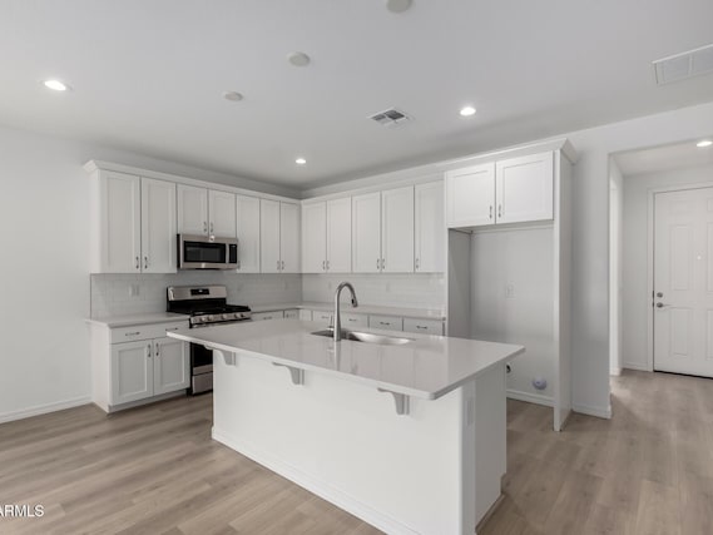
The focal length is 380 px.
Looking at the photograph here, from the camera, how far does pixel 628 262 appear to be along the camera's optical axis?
5224mm

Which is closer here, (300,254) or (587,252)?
(587,252)

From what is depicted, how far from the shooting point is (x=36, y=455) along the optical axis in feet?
9.25

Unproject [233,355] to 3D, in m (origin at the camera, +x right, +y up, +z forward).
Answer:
(-0.92, -0.66, 2.87)

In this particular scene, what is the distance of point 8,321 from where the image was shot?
348cm

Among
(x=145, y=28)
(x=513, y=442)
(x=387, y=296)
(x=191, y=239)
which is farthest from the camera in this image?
(x=387, y=296)

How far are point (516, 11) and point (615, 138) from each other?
2160 mm

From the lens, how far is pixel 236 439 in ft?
9.42

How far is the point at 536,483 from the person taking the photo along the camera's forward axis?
2.40 meters

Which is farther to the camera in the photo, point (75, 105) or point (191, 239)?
point (191, 239)

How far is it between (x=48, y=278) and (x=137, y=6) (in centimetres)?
298

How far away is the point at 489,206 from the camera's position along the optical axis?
11.7 ft

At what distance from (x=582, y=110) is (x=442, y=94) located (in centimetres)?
125

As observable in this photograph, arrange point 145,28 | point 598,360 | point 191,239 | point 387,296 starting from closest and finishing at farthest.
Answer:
point 145,28
point 598,360
point 191,239
point 387,296

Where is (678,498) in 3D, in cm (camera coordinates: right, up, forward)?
(188, -134, 224)

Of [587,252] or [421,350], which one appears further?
[587,252]

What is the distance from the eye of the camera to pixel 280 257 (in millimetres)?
5436

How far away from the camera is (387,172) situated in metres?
5.09

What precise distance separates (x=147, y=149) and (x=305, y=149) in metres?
1.68

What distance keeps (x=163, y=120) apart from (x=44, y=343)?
7.96 ft

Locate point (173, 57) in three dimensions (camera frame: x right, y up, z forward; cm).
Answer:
(-110, 127, 231)

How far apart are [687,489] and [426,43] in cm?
307

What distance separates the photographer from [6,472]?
101 inches
